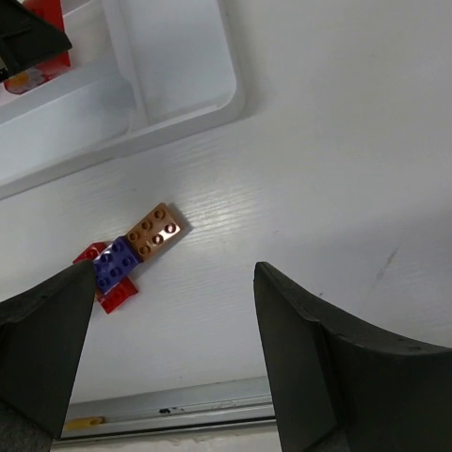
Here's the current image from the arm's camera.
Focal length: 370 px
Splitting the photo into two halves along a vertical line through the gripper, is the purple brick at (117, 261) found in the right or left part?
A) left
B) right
A

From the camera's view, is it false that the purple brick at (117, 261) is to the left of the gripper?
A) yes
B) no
B

